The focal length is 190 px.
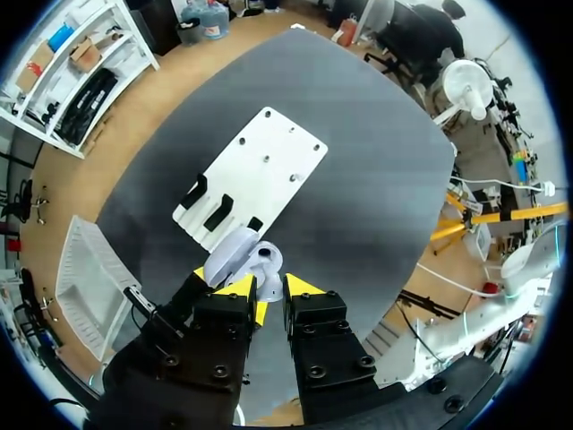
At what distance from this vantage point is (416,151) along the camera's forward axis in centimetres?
38.0

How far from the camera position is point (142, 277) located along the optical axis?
31.6 centimetres

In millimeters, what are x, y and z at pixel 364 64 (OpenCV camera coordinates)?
(273, -445, 408)

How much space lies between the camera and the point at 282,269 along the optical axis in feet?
1.10

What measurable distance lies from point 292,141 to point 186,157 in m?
0.22

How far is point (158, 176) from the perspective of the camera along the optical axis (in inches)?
13.46

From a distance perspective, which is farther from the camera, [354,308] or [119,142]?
[119,142]

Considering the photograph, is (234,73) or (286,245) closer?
(286,245)

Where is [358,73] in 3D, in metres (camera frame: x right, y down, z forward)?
(0.234, -0.382, 0.399)

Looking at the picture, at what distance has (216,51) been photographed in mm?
1225

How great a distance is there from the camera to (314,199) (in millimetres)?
351

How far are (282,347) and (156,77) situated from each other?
2058 millimetres

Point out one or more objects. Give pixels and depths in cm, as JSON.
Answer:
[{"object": "case", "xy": [240, 258], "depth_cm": 12.0}]

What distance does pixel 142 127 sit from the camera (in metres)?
1.11

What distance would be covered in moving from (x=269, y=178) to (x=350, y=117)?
242 millimetres

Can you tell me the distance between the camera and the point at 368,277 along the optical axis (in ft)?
1.12

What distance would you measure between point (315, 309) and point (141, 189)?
417 mm

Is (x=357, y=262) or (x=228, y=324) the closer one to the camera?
(x=228, y=324)
